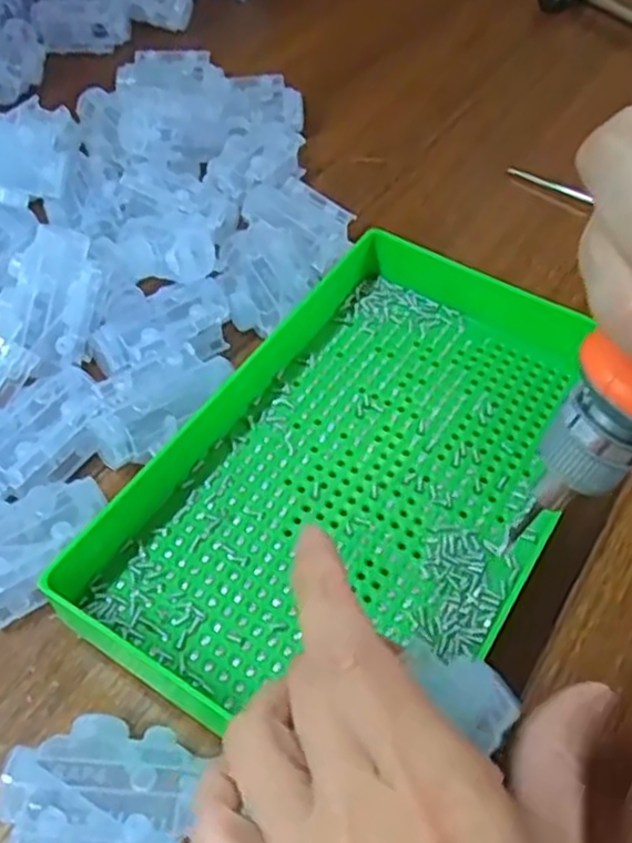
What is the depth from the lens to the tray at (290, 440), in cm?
34.7
